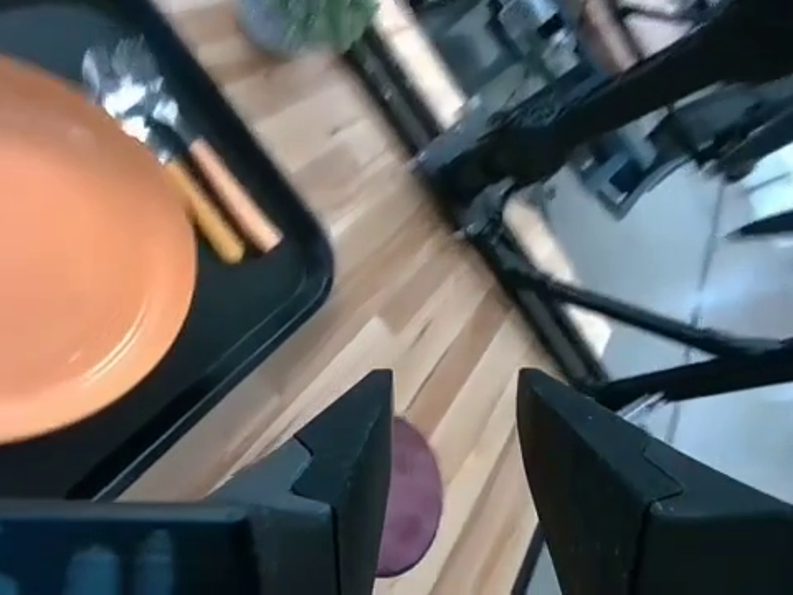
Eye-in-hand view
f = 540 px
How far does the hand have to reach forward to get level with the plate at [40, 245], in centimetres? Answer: 25.6
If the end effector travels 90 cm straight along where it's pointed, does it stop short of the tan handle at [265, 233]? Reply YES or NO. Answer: NO
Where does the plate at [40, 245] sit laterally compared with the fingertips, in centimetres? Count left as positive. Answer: 26.6
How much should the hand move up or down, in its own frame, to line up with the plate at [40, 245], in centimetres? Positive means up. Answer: -3.2
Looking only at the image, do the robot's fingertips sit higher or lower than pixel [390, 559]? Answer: higher
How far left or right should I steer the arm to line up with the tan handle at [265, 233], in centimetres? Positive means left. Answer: 14.3
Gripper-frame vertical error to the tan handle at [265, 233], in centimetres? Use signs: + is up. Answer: -5.0
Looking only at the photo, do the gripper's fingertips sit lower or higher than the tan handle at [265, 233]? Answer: lower
